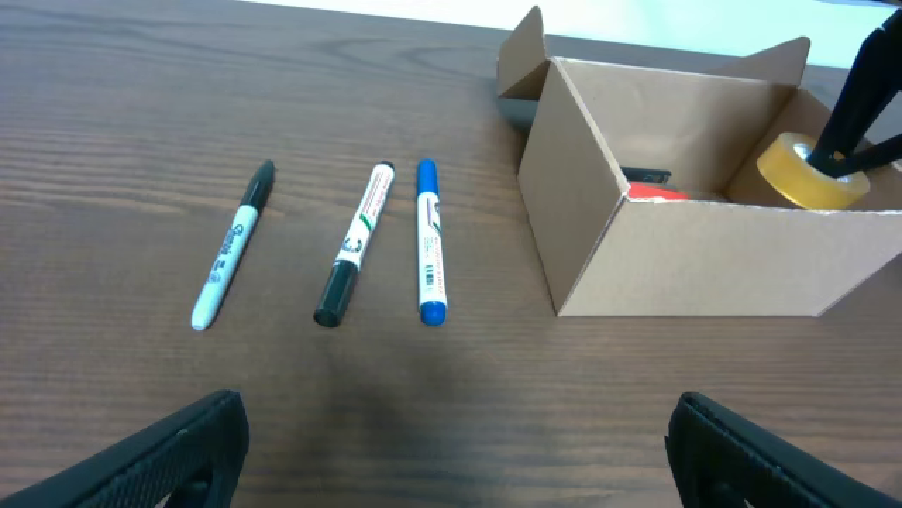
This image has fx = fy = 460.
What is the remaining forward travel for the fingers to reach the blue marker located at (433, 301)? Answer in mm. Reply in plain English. Projected onto the approach axis, the distance from the fingertips to the blue marker located at (433, 301) comes to 148 millimetres.
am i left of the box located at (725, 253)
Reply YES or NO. YES.
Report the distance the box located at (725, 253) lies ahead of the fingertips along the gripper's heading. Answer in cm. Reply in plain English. Along the gripper's pointing direction, the box located at (725, 253) lies ahead of the fingertips by 14.8 centimetres.
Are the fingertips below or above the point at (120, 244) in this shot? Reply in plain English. The fingertips appear below the point at (120, 244) in the shot.
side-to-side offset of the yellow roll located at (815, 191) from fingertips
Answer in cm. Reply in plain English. Relative to the jaws, the side-to-side position of the yellow roll located at (815, 191) is 22.0 centimetres right.
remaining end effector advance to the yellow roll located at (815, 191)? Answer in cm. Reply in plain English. Measured along the approach axis, the fingertips are short of the yellow roll located at (815, 191) by 19.4 centimetres.
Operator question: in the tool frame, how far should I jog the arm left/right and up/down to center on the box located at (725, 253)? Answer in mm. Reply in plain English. The sideways and vertical offset from the gripper's axis to the box located at (725, 253) is 145 millimetres right and 34 millimetres down.
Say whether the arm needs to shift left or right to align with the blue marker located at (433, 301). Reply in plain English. The blue marker located at (433, 301) is positioned to the gripper's left.
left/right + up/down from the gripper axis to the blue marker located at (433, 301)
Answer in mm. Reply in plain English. To line the gripper up with the blue marker located at (433, 301) in its own frame, it should move 11 millimetres left and 64 millimetres down.
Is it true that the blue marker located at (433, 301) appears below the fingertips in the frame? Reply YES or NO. NO.
